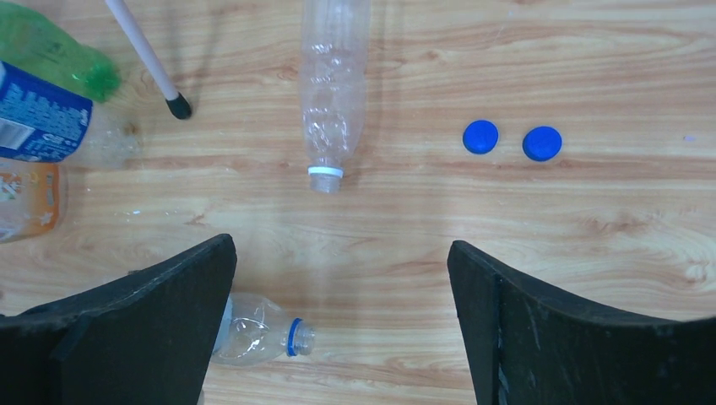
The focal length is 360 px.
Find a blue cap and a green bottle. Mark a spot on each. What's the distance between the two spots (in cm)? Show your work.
Blue cap: pixel (480, 134), depth ≈ 32.4 cm
Green bottle: pixel (38, 46), depth ≈ 33.1 cm
Offset in the image plane ≈ 41.3 cm
Depth offset = 33.1 - 32.4 = 0.7 cm
Total distance = √(offset in the image plane² + depth offset²) = √(41.3² + 0.7²) = 41.3 cm
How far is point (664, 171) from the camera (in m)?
0.305
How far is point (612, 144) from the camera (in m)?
0.315
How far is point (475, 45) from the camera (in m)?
0.348
